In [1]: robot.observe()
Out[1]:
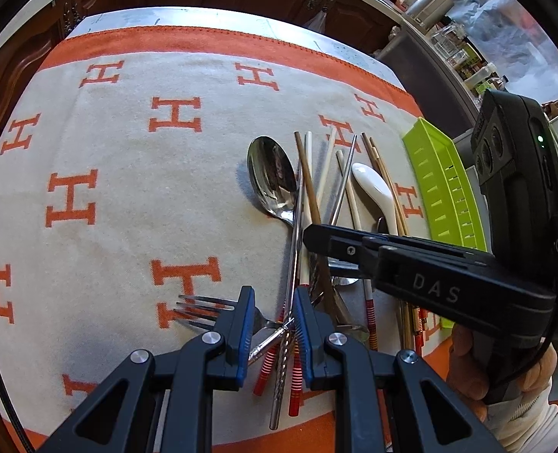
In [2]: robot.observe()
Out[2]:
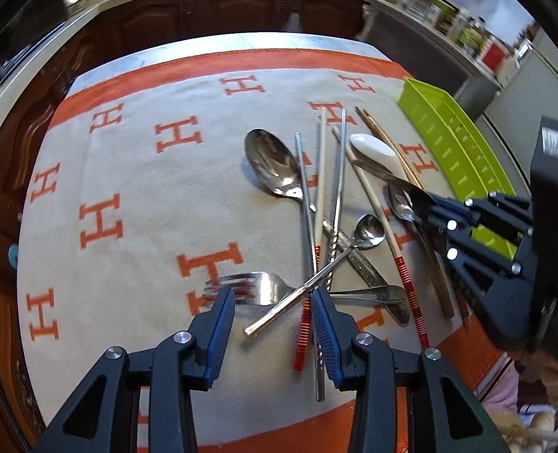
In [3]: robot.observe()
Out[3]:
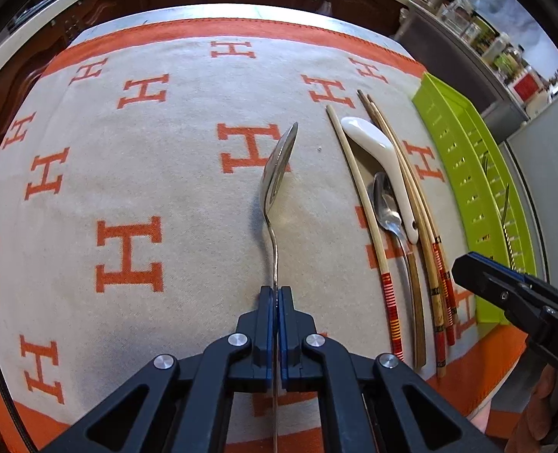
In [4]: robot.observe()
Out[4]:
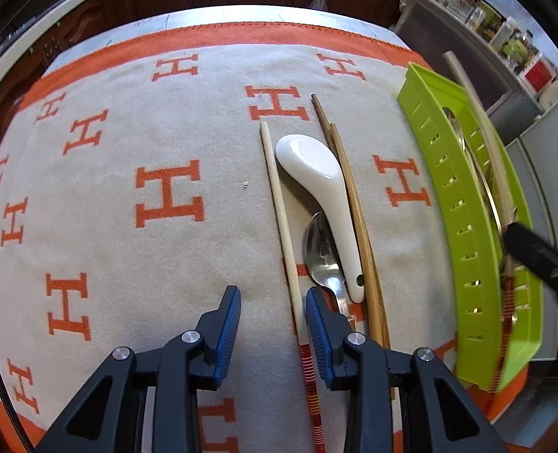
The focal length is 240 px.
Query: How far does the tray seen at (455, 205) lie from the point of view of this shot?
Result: 150 millimetres, roughly.
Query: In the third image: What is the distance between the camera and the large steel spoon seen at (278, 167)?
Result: Roughly 135 millimetres from the viewpoint.
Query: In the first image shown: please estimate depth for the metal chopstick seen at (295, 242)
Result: That's 176 millimetres.
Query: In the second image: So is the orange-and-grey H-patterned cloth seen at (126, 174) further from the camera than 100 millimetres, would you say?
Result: Yes.
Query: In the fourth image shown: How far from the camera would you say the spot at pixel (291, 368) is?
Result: Roughly 118 millimetres.
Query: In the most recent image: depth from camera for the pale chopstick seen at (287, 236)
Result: Approximately 140 millimetres.
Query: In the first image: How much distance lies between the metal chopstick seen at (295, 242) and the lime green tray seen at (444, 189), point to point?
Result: Around 226 millimetres, point to point.
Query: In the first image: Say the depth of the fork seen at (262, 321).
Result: Roughly 143 millimetres from the viewpoint.
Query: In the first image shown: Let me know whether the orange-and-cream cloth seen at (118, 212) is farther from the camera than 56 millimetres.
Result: Yes.
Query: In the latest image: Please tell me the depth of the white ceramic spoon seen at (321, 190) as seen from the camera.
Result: Estimated at 138 millimetres.
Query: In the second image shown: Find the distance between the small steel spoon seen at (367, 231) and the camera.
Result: I'd estimate 191 millimetres.
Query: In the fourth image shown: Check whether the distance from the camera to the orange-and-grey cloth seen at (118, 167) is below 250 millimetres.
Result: Yes.
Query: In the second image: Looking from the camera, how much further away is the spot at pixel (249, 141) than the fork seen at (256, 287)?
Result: My estimate is 32 millimetres.
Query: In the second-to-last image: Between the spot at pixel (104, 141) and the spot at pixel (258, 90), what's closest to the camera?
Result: The spot at pixel (104, 141), I think.
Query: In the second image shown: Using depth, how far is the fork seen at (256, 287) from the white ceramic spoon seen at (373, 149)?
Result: Around 175 millimetres.
